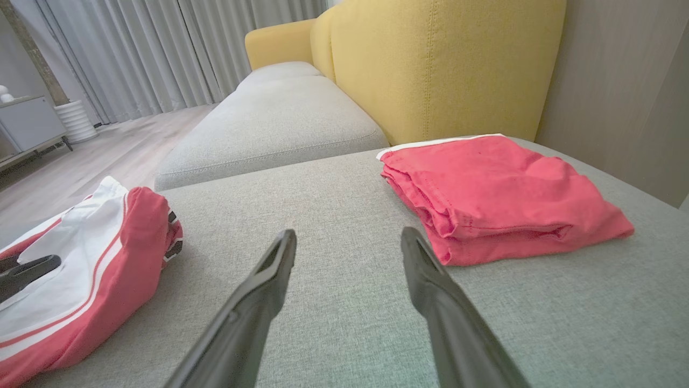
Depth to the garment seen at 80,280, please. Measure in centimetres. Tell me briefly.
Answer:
Roughly 18.9 centimetres.
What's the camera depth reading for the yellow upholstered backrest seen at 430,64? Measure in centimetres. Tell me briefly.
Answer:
Close to 49.2 centimetres.
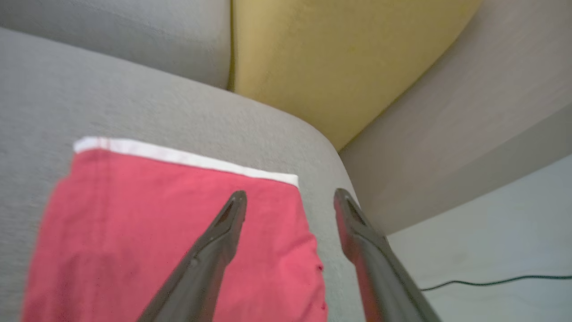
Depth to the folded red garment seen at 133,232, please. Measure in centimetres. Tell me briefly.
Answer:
Roughly 13.5 centimetres.
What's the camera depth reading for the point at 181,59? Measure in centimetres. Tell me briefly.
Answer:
Close to 40.0 centimetres.
